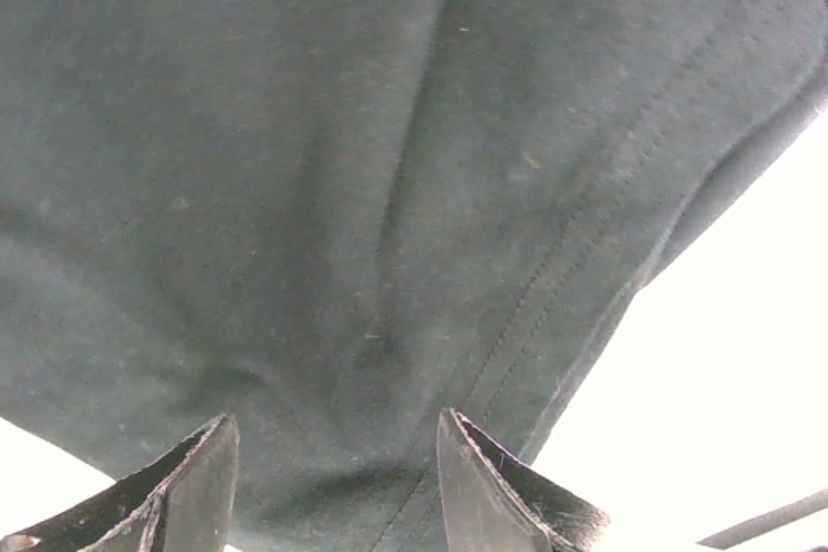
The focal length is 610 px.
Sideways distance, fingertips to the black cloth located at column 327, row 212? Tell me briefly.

About 0.2 centimetres to the left.

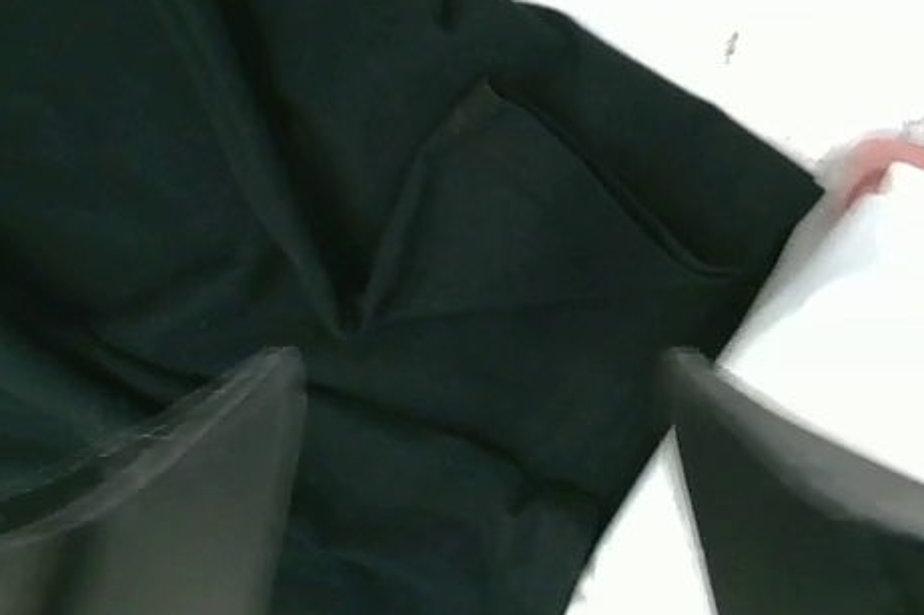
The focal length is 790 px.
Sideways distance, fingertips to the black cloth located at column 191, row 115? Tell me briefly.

About 9.1 centimetres to the left.

